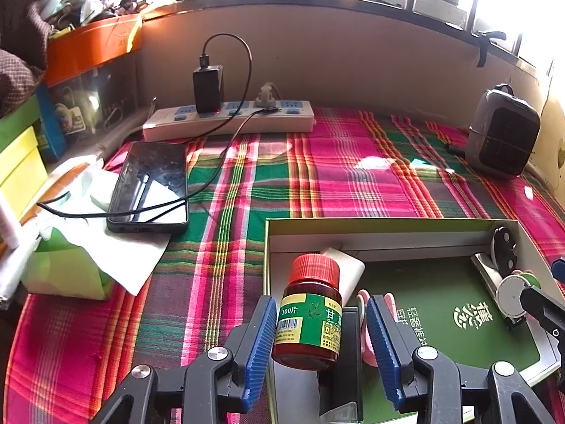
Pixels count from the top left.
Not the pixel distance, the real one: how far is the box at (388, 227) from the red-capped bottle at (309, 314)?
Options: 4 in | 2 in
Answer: 4 in
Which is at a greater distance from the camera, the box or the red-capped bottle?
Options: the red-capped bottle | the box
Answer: the box
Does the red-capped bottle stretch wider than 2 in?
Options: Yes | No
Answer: No
